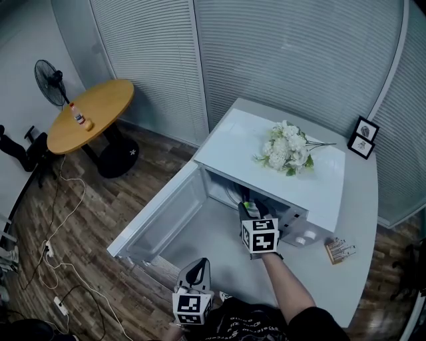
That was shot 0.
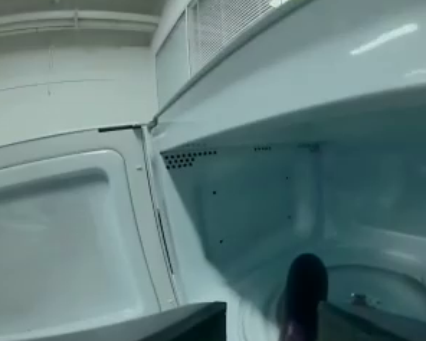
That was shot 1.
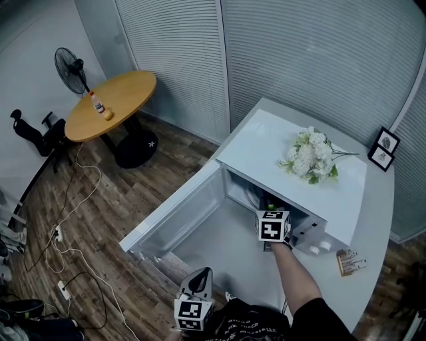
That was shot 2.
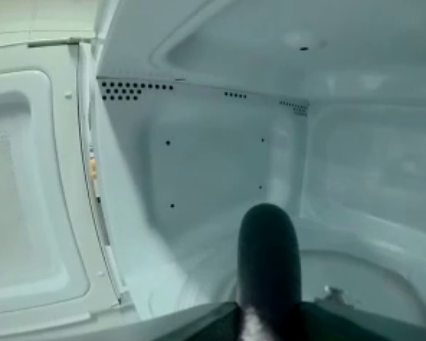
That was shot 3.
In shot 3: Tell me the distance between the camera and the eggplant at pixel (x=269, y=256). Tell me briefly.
Estimated at 4.2 inches.

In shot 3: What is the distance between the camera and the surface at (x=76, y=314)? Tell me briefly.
About 7.2 inches.

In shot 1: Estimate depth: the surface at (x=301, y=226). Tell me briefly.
Approximately 13.1 inches.

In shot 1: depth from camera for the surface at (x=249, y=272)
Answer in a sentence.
The surface at (x=249, y=272) sits about 10.6 inches away.

